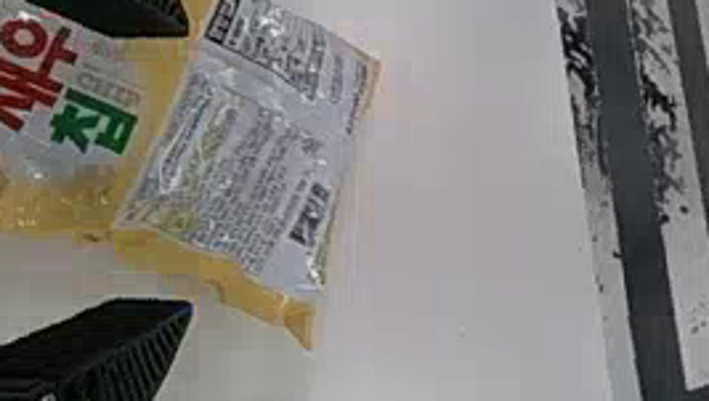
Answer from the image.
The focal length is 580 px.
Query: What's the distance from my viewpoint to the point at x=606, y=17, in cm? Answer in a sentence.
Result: The camera's distance to the point at x=606, y=17 comes out to 218 cm.
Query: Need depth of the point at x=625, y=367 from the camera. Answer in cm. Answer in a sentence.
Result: Looking through the camera, the point at x=625, y=367 is about 187 cm away.
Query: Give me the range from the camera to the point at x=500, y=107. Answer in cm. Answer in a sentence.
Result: The point at x=500, y=107 has a depth from the camera of 50 cm.
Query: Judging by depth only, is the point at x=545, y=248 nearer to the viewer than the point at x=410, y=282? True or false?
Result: false
